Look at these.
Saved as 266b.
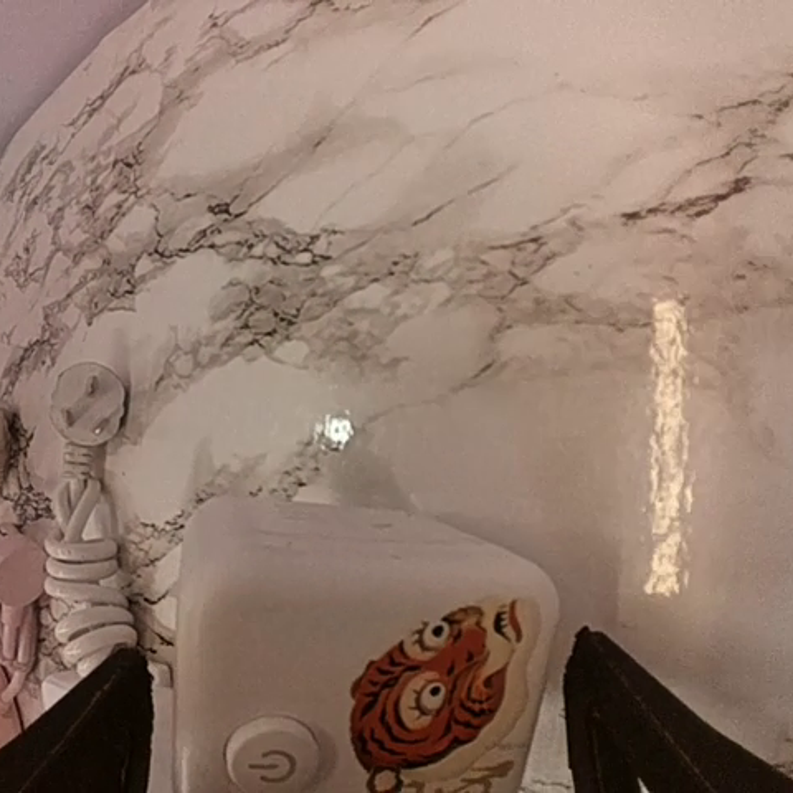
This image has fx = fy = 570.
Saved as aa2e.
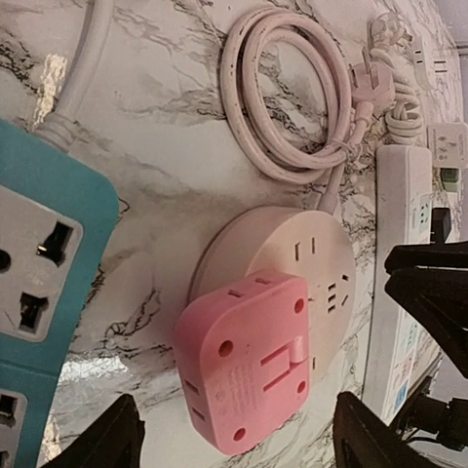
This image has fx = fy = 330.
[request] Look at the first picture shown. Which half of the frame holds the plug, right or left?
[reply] left
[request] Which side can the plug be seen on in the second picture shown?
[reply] right
